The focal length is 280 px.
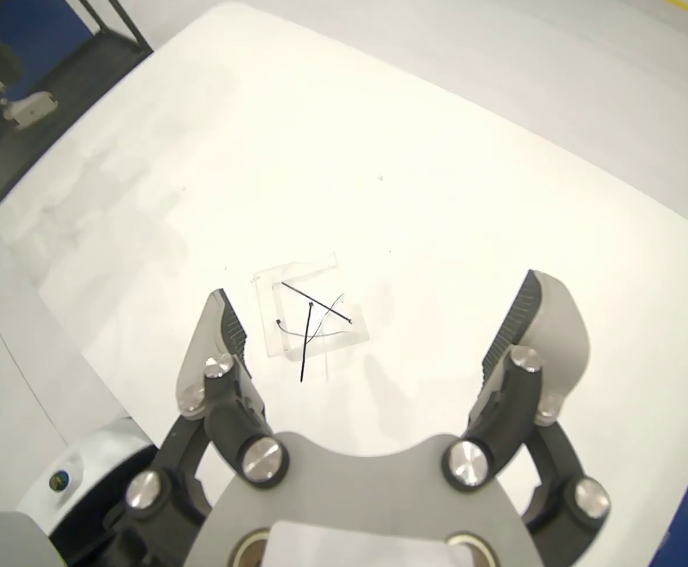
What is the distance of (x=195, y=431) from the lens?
0.079m

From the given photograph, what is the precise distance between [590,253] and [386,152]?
283mm

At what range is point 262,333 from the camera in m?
0.328

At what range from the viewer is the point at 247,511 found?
2.07 inches

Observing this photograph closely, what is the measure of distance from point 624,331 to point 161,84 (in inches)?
30.86

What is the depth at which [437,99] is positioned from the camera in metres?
0.387

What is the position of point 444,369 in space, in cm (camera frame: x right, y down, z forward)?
(11.0, 9.1, 29.2)

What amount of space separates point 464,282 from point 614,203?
21.9 cm

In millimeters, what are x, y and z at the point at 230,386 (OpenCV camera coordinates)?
(-31, 29, 80)

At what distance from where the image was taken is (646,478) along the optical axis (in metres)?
0.235

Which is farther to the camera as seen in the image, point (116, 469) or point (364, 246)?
point (116, 469)

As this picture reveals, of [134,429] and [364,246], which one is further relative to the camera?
[134,429]

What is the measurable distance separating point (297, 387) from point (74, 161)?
0.537 meters

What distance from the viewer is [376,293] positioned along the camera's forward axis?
32.4 cm

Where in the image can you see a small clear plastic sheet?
(357, 334)

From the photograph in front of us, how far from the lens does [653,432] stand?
245mm

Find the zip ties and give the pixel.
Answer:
[308, 323]

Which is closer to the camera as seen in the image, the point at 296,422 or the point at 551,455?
the point at 551,455

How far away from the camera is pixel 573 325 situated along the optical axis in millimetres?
78
